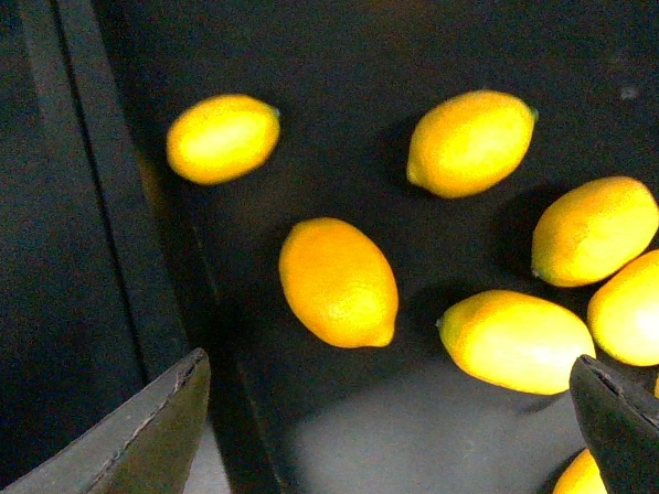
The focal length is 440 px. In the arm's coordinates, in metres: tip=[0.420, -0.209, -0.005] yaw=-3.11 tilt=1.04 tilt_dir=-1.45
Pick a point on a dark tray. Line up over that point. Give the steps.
Dark tray: at (339, 438)
Spot straight below the gripper: (410, 457)
Gap right in the image ≈ -0.040 m
Gap up in the image ≈ 0.009 m
Image right, in the arm's axes = (cos(yaw), sin(yaw)) = (cos(-3.11), sin(-3.11)) = (-1.000, -0.032)
Image up, in the arm's axes = (-sin(yaw), cos(yaw)) = (0.032, -1.000)
Move = gap right × image right + gap up × image up = -0.040 × (-1.000, -0.032) + 0.009 × (0.032, -1.000) = (0.040, -0.008) m
Goal = tip + move = (0.420, -0.209) + (0.040, -0.008) = (0.460, -0.217) m
Length of the move = √(0.040² + (-0.008)²) = 0.041 m
Already lined up (within 0.02 m)? 0.041 ≥ 0.02, so no
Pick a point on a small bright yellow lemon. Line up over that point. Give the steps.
Small bright yellow lemon: at (337, 278)
Spot straight below the gripper: (410, 457)
Gap right in the image ≈ -0.033 m
Gap up in the image ≈ 0.083 m
Image right, in the arm's axes = (cos(yaw), sin(yaw)) = (cos(-3.11), sin(-3.11)) = (-1.000, -0.032)
Image up, in the arm's axes = (-sin(yaw), cos(yaw)) = (0.032, -1.000)
Move = gap right × image right + gap up × image up = -0.033 × (-1.000, -0.032) + 0.083 × (0.032, -1.000) = (0.036, -0.082) m
Goal = tip + move = (0.420, -0.209) + (0.036, -0.082) = (0.456, -0.291) m
Length of the move = √(0.036² + (-0.082)²) = 0.090 m
Already lined up (within 0.02 m)? 0.090 ≥ 0.02, so no
